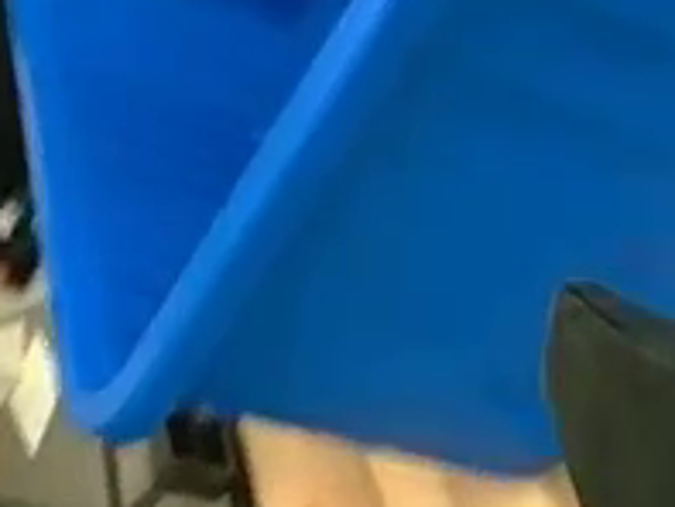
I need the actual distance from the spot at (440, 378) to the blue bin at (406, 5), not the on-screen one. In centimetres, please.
around 16.8 cm
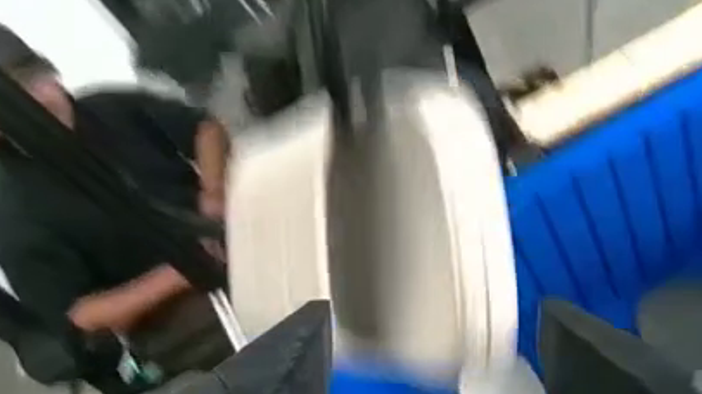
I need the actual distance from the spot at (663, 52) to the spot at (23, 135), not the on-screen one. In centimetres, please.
around 75.7 cm
